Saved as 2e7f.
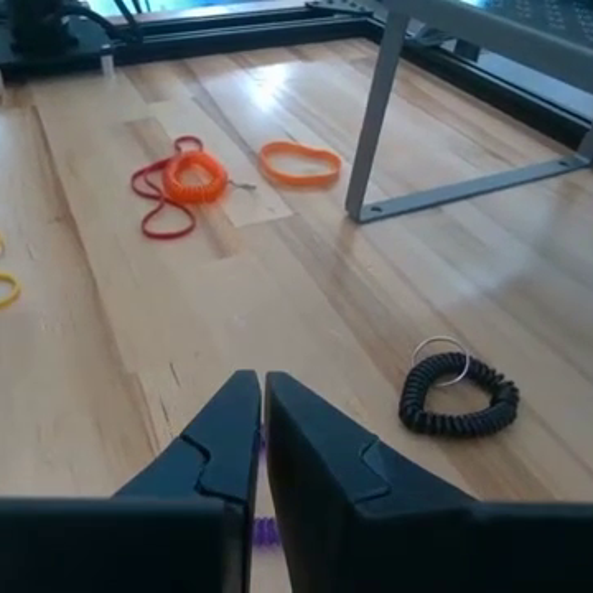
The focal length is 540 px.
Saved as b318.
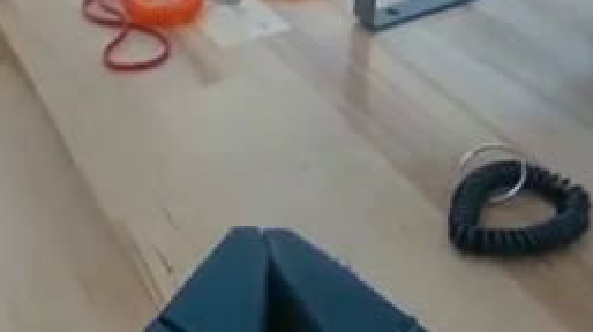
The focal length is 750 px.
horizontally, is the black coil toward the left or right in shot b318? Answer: right
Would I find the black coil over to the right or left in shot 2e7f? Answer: right
